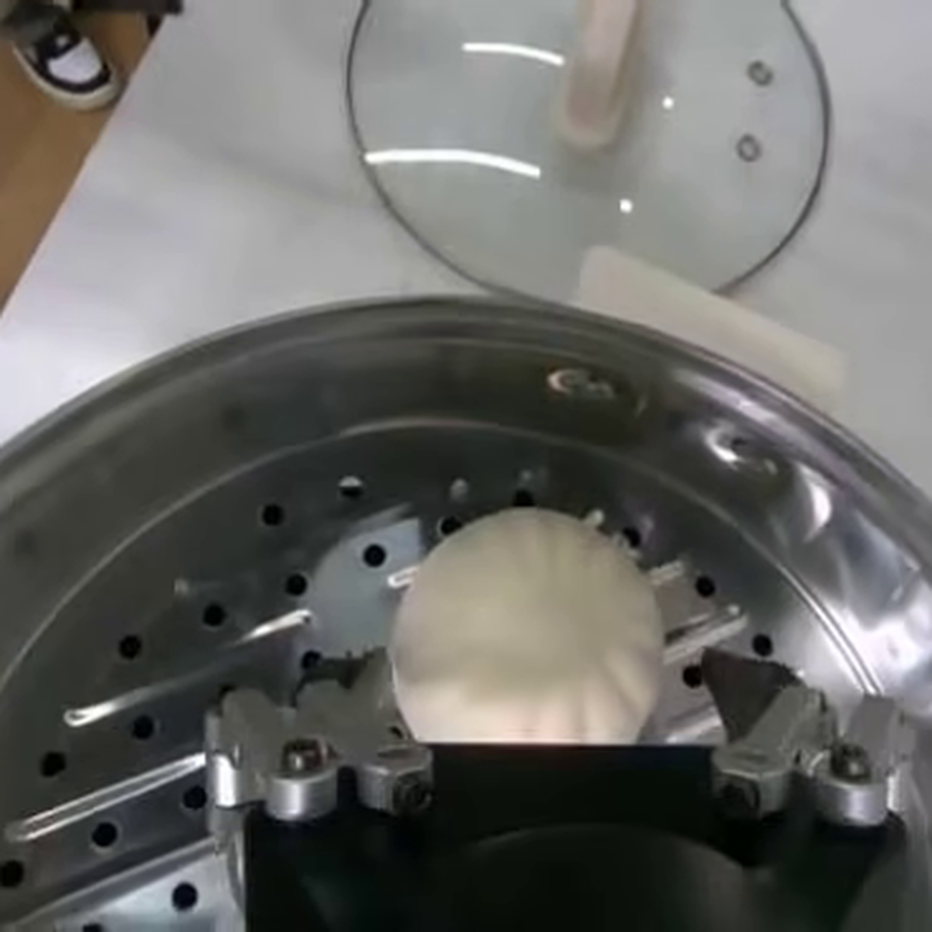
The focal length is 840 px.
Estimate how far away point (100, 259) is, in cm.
43.0
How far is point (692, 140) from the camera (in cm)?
48.4
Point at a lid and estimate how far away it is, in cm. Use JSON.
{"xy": [682, 183], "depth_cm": 47.6}
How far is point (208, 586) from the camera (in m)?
0.244
